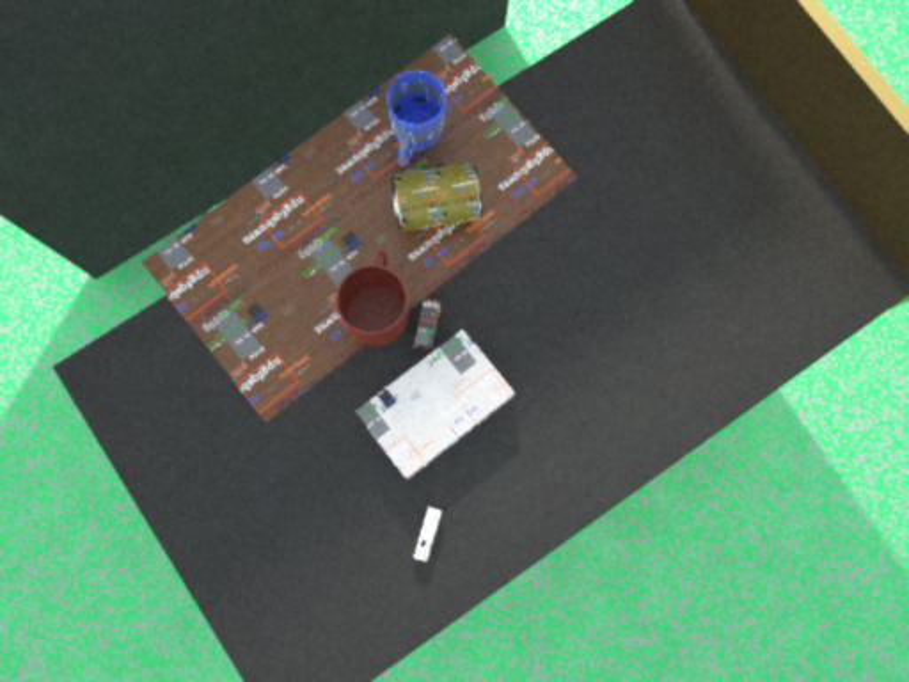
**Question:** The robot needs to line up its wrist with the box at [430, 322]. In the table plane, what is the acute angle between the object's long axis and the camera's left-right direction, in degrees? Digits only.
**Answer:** 79

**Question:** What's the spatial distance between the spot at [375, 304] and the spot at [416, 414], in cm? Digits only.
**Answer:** 16

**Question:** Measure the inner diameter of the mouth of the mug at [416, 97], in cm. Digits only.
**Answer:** 7

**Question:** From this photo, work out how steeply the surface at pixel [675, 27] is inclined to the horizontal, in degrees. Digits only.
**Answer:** 0

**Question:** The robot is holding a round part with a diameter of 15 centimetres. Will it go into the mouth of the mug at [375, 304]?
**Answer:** no

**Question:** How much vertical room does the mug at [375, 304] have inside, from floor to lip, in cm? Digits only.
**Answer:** 8

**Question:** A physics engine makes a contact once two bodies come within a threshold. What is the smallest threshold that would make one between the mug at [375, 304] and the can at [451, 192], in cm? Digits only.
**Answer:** 4

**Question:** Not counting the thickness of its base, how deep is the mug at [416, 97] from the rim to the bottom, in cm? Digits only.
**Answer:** 9

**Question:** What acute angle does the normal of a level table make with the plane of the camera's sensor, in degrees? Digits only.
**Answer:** 79

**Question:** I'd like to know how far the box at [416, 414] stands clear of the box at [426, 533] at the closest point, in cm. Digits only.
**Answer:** 4

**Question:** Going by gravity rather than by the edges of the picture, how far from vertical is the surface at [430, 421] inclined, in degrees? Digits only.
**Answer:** 90

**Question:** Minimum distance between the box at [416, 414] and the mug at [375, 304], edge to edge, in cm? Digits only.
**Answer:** 5

